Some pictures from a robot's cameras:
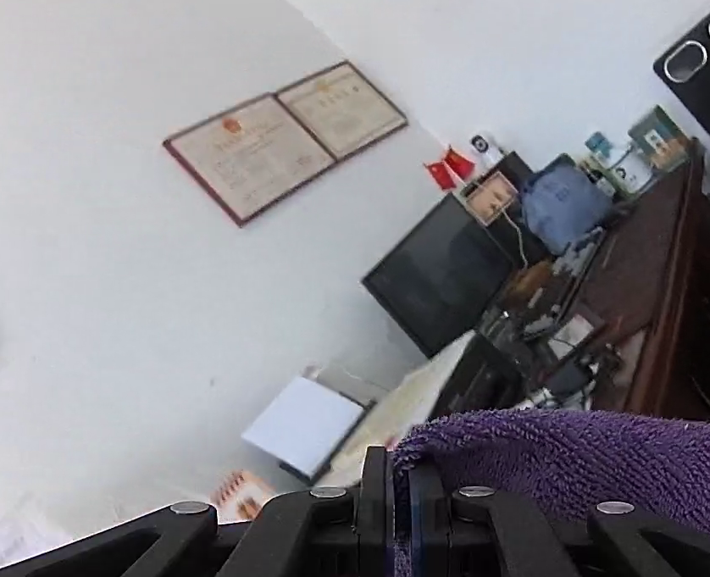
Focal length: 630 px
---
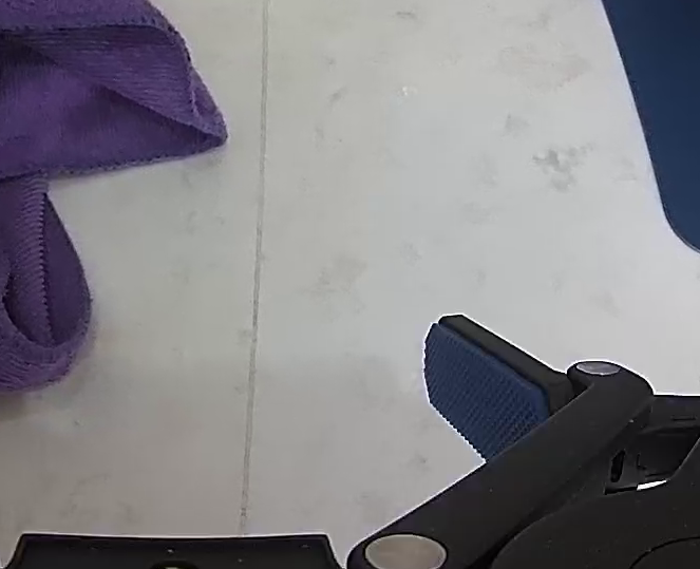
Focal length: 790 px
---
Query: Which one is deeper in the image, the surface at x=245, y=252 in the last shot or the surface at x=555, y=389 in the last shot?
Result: the surface at x=245, y=252 in the last shot
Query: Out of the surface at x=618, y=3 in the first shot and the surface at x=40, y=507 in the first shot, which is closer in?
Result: the surface at x=40, y=507 in the first shot
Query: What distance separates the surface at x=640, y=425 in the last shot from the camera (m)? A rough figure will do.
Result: 0.1 meters
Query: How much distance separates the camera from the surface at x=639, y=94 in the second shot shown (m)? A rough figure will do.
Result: 0.3 meters
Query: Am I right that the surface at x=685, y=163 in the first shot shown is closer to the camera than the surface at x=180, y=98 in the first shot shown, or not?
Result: yes
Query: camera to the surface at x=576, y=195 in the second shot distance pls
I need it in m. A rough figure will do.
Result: 0.3 meters
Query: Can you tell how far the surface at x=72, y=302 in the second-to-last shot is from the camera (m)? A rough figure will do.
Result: 1.2 meters
